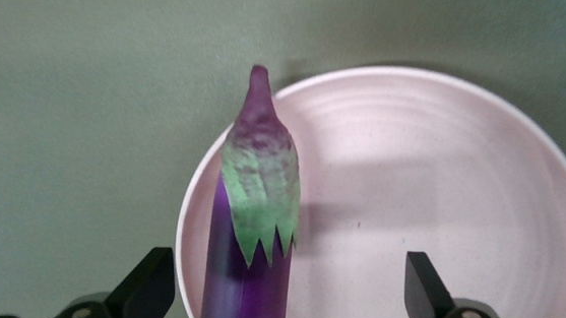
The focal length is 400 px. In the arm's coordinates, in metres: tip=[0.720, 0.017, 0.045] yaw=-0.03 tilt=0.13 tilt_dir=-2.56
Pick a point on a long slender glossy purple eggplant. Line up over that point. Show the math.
Long slender glossy purple eggplant: pixel (254, 221)
Where the gripper would land: (290, 273)
Gap right in the image ~ -0.012 m
Gap up in the image ~ 0.026 m
Image right, in the arm's axes = (cos(yaw), sin(yaw)) = (cos(-0.03), sin(-0.03)) = (1.000, -0.030)
Image up, in the arm's axes = (-sin(yaw), cos(yaw)) = (0.030, 1.000)
Move = gap right * image right + gap up * image up = -0.012 * (1.000, -0.030) + 0.026 * (0.030, 1.000) = (-0.011, 0.026) m
New position = tip + move = (0.720, 0.017) + (-0.011, 0.026) = (0.709, 0.043) m
Length of the move = sqrt((-0.011)**2 + 0.026**2) = 0.028 m
Lined up already (within 0.02 m)? 0.028 >= 0.02, so no
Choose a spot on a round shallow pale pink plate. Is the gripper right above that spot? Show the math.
Round shallow pale pink plate: pixel (419, 162)
Where the gripper would land: (290, 273)
Gap right in the image ~ 0.058 m
Gap up in the image ~ 0.037 m
Image right, in the arm's axes = (cos(yaw), sin(yaw)) = (cos(-0.03), sin(-0.03)) = (1.000, -0.030)
Image up, in the arm's axes = (-sin(yaw), cos(yaw)) = (0.030, 1.000)
Move = gap right * image right + gap up * image up = 0.058 * (1.000, -0.030) + 0.037 * (0.030, 1.000) = (0.059, 0.035) m
New position = tip + move = (0.720, 0.017) + (0.059, 0.035) = (0.779, 0.052) m
Length of the move = sqrt(0.059**2 + 0.035**2) = 0.069 m
Lined up (within 0.02 m)? 0.069 >= 0.02, so no
